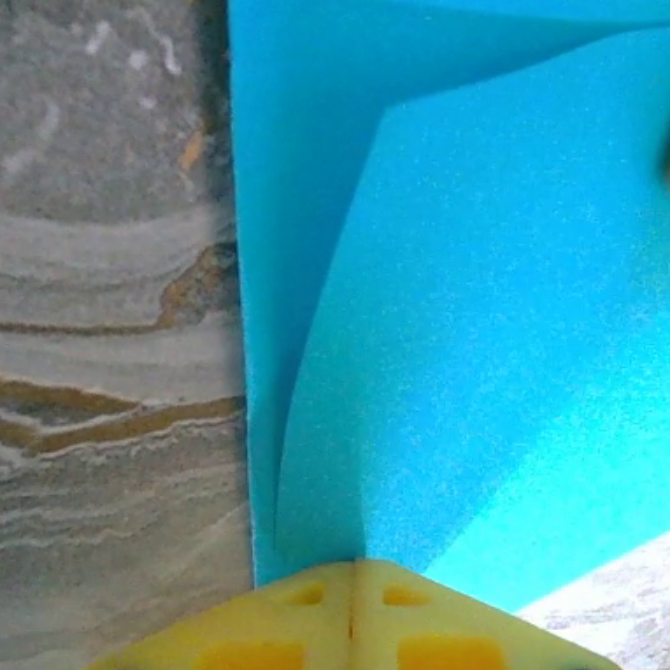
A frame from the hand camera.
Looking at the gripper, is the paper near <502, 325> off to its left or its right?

right

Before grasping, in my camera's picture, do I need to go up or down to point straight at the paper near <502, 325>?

up

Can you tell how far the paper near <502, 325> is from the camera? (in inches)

3.3

